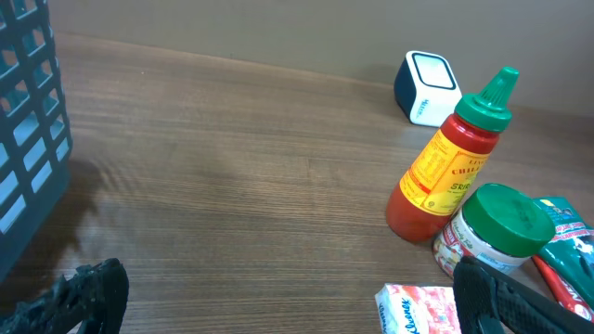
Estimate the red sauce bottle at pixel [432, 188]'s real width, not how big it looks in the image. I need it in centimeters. Close to 4.8 cm.
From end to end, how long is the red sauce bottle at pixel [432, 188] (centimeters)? It's 18.1 cm long.
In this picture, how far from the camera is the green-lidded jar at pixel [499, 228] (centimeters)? It's 24.2 cm away.
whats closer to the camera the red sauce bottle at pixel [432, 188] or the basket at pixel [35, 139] the basket
